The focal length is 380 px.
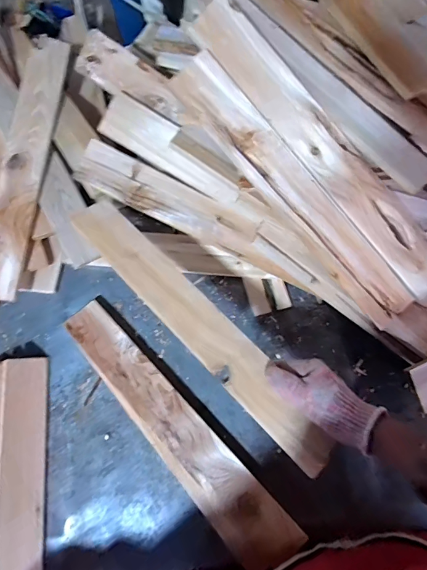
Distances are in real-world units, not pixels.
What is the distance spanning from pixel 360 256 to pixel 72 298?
1.632 feet

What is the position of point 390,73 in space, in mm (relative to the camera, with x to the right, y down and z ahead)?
(247, -296, 517)

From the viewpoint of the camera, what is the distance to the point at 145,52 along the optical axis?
0.67m

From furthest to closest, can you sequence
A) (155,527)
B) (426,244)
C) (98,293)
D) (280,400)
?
(98,293), (155,527), (426,244), (280,400)

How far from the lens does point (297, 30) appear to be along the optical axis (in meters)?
0.54

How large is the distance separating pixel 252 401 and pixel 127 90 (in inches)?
19.64

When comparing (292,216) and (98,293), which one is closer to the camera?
(292,216)

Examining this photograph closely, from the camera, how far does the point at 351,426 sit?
43.3 cm

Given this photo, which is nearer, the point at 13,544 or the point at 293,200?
the point at 293,200

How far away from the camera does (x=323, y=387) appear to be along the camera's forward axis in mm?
451

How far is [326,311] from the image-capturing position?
2.290 feet

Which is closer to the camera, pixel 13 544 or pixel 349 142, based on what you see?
pixel 349 142

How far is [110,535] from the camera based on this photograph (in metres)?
0.61

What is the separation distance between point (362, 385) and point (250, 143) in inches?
17.64

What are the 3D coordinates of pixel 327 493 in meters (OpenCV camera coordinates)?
(0.178, 0.325, 0.612)

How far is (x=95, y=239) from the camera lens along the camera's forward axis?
569 mm

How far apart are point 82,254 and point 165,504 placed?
1.403ft

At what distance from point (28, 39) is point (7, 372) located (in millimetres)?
652

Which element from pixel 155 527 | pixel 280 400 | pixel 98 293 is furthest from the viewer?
pixel 98 293

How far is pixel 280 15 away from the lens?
53.8cm

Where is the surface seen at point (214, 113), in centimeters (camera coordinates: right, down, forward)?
(0.1, -22.1, 48.6)

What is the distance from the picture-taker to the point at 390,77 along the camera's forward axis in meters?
0.52

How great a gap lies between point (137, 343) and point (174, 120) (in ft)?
1.25
